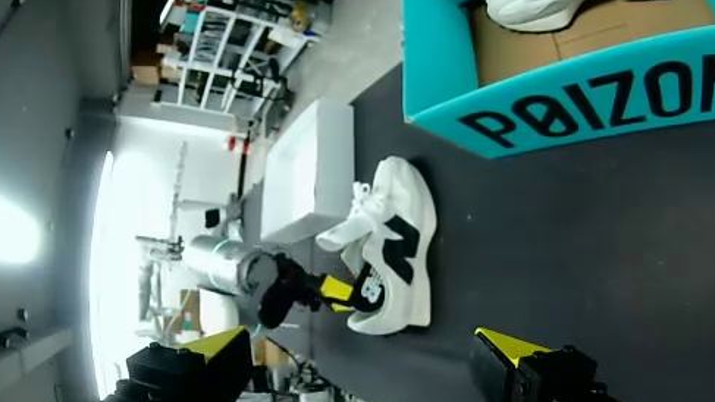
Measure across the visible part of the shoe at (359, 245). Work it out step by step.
Physical span ≈ 16.5 cm
Opposite edges: (319, 245), (427, 245)
Span in the image = 427 - 319 = 108 px
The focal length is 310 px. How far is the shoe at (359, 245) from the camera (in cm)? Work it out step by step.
Depth = focal length · physical span / span in the image = 310 · 16.5 / 108 = 47.4 cm
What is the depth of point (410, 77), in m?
0.330
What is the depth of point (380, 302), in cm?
44.5
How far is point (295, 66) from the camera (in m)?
3.603
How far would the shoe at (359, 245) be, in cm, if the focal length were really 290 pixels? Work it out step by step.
Depth = focal length · physical span / span in the image = 290 · 16.5 / 108 = 44.3 cm
